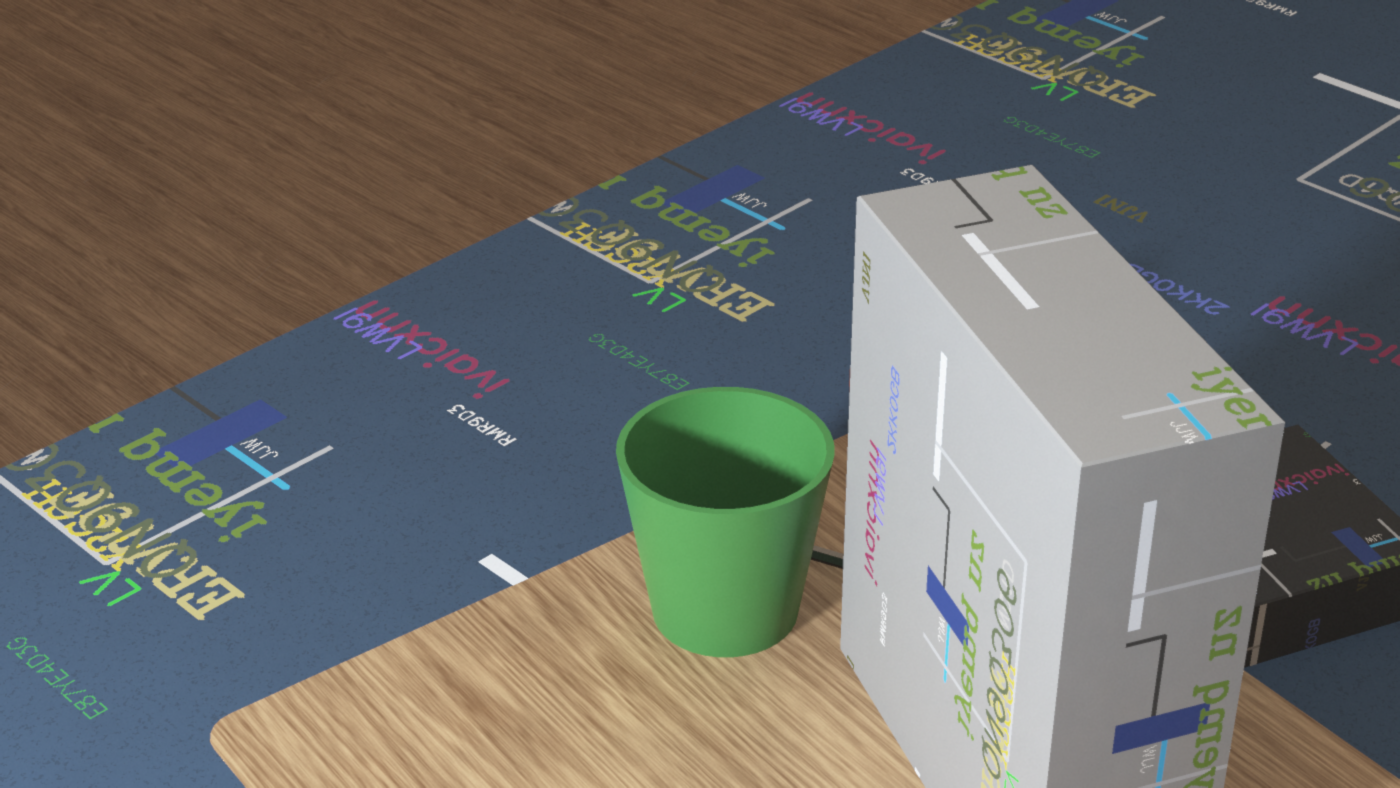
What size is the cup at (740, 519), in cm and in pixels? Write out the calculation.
Actual span ≈ 10.0 cm
Edges: (710, 387), (770, 646)
Span in pixels = √((770 − 710)² + (646 − 387)²) = 266 px
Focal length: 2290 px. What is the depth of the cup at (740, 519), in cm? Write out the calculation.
Depth = focal length × actual span / span in pixels = 2290 × 10.0 / 266 = 86.1 cm
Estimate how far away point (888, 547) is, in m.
0.783
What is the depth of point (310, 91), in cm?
273.8
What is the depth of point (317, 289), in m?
2.365
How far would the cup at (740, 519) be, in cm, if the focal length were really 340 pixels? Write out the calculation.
Depth = focal length × actual span / span in pixels = 340 × 10.0 / 266 = 12.8 cm
